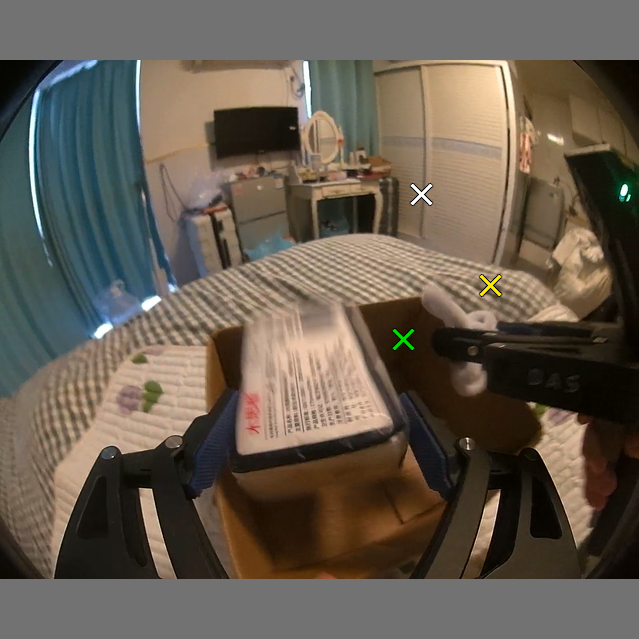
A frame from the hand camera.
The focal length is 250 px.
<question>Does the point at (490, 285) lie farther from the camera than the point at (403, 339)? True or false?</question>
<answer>true</answer>
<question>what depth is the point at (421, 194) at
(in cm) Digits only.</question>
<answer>200.4</answer>
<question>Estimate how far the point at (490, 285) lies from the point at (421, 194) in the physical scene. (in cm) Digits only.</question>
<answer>219.3</answer>
